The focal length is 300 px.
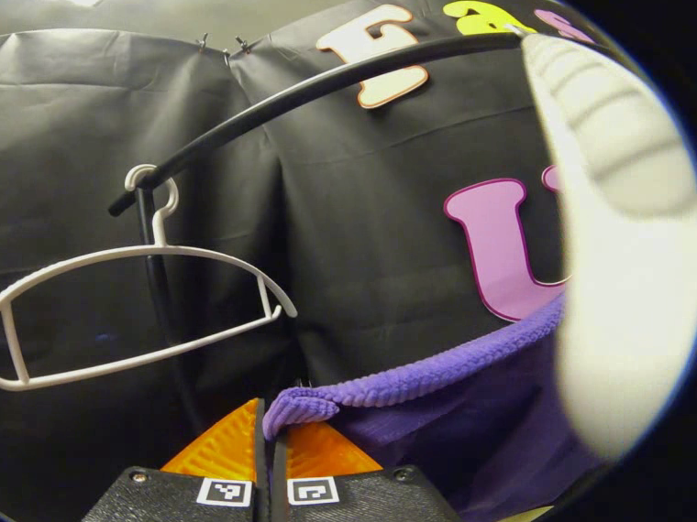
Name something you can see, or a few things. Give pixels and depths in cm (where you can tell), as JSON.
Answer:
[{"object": "curved black rail", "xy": [307, 95], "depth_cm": 16.6}, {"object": "purple ribbed knit garment", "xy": [474, 406]}]

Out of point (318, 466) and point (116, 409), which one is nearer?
point (318, 466)

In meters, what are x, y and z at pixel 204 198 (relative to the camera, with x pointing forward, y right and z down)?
(0.423, -0.229, -0.119)

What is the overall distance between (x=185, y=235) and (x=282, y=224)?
220 mm

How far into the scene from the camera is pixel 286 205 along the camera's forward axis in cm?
58.2

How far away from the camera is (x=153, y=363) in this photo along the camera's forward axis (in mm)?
286

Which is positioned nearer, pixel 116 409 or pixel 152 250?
pixel 152 250

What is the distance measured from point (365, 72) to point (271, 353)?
1.650 ft

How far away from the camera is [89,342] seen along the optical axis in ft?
0.73

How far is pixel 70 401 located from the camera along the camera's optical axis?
17.9cm

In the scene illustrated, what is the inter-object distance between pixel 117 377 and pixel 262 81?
78.6 cm

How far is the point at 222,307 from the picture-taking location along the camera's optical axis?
16.13 inches

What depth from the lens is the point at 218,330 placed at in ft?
1.30

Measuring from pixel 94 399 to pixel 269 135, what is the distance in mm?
650

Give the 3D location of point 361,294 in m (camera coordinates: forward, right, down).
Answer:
(0.550, 0.027, 0.071)

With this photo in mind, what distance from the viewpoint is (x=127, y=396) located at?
244 mm

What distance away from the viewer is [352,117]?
1.751 ft

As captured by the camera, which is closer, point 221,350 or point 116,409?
point 116,409
